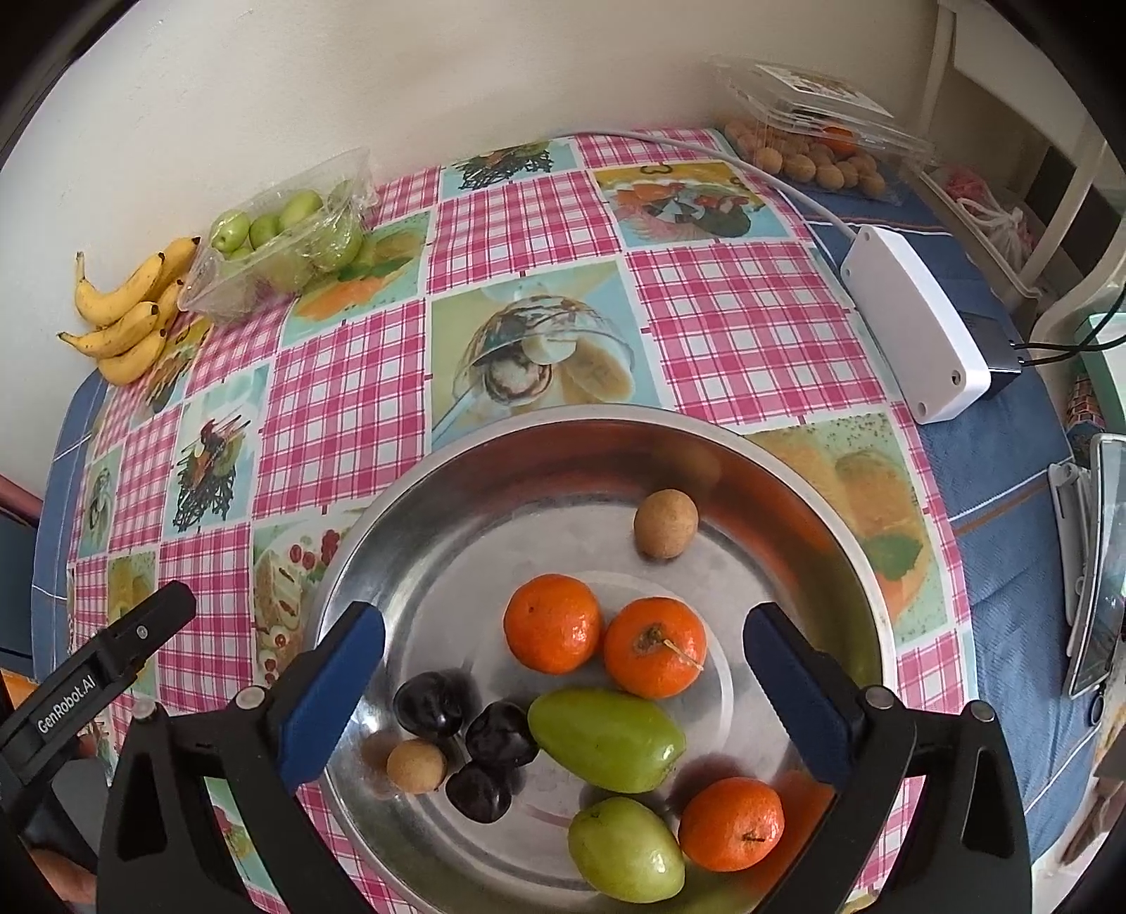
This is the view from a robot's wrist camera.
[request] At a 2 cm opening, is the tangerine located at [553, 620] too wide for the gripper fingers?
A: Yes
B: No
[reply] A: Yes
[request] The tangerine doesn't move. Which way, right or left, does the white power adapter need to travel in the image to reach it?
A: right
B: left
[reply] B: left
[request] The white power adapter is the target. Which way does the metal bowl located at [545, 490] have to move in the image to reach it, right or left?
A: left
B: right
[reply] B: right
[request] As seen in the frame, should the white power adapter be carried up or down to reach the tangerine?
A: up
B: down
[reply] B: down
